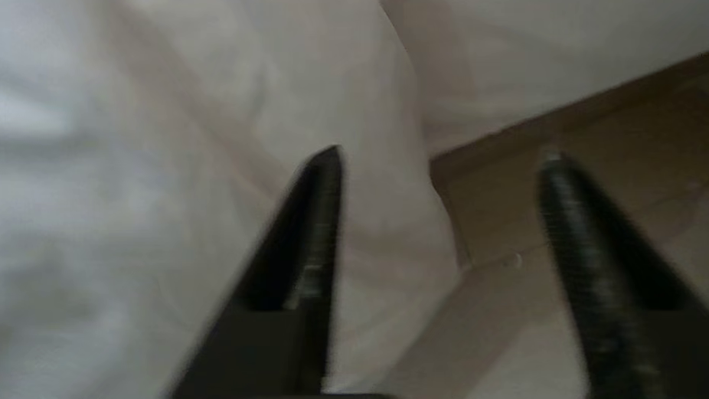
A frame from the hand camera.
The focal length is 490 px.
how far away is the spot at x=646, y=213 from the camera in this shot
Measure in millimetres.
That's 602 mm.
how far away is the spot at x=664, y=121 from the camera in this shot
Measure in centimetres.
Somewhere near 60.8 cm.
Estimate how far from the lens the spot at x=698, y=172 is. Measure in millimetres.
About 588 mm from the camera.
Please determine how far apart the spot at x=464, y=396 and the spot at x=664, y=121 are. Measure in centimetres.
Around 45.1 cm.
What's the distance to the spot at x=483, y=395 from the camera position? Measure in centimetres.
Around 64.6 cm.
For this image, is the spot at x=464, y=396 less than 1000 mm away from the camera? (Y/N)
Y.
